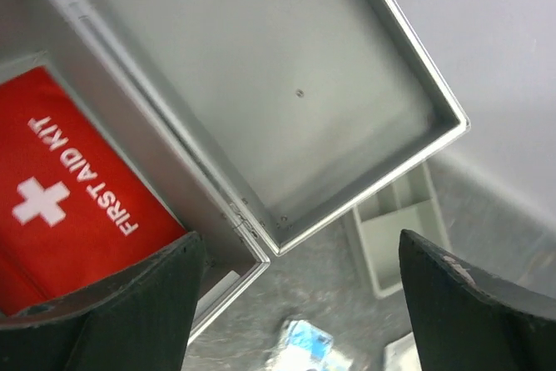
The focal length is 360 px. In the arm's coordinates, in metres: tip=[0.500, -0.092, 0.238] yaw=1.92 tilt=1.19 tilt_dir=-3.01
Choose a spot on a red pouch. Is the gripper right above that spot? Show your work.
Red pouch: at (57, 219)
Spot straight below the gripper: (193, 265)
Offset right in the image ≈ -0.107 m
Offset up in the image ≈ 0.031 m
Image right, in the arm's axes = (cos(yaw), sin(yaw)) = (cos(1.92), sin(1.92)) = (-0.342, 0.940)
Image up, in the arm's axes = (-sin(yaw), cos(yaw)) = (-0.940, -0.342)
Move = offset right · image right + offset up · image up = -0.107 · (-0.342, 0.940) + 0.031 · (-0.940, -0.342) = (0.007, -0.111) m
Goal = tip + move = (0.500, -0.092) + (0.007, -0.111) = (0.507, -0.203) m
Length of the move = √(0.007² + (-0.111)²) = 0.111 m
Lined up (within 0.02 m)? 0.111 ≥ 0.02, so no
